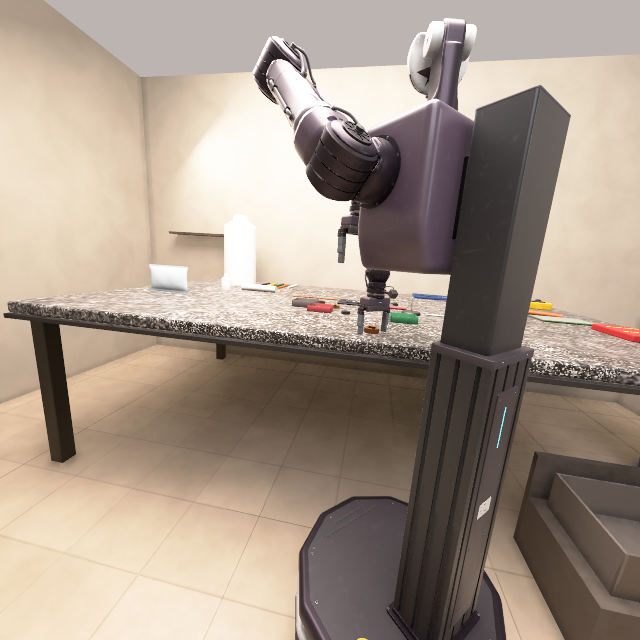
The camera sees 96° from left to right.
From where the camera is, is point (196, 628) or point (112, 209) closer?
point (196, 628)

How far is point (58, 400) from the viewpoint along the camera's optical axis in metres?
1.360

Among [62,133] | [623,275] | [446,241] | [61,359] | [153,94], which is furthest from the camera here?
[153,94]

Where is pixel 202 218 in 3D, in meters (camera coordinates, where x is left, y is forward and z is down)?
(1.160, 2.845, -1.002)

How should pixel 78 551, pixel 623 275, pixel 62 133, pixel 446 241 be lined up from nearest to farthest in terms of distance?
1. pixel 446 241
2. pixel 78 551
3. pixel 62 133
4. pixel 623 275

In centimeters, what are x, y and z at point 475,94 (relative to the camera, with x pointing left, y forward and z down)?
(-121.1, 224.4, -175.6)

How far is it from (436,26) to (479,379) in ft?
2.108

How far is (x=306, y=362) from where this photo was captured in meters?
2.944

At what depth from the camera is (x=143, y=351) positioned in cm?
298.7

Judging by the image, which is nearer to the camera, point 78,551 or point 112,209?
point 78,551

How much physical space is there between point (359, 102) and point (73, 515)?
316.0cm

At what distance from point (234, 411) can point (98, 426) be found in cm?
77.7

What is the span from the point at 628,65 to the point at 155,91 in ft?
12.448

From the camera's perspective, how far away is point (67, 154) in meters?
2.129

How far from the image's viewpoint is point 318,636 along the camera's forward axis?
62.8 cm

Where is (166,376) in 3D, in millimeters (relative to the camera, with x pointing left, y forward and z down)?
(1300, 2440, 478)

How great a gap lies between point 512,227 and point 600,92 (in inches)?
112.83

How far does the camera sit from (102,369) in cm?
249.6

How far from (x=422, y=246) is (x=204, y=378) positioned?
2.359 m

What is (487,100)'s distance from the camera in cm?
223.8

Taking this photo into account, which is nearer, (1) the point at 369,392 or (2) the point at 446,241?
(2) the point at 446,241

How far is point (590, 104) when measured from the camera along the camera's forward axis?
83.82 inches

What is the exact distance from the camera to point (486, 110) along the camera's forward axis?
17.69 inches
